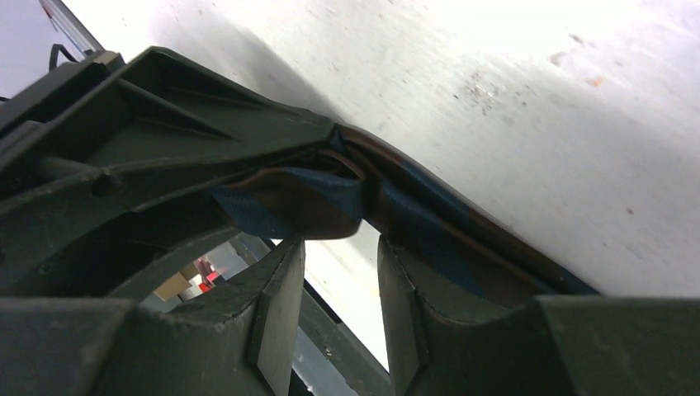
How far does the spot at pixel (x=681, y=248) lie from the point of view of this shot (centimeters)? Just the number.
7.8
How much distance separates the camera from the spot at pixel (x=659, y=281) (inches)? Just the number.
3.4
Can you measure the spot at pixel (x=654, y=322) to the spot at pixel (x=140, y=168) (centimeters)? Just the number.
12.7
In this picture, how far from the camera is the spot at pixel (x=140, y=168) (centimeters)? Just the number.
11.5
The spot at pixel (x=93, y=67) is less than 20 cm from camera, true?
yes
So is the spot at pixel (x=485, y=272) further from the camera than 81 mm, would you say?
yes
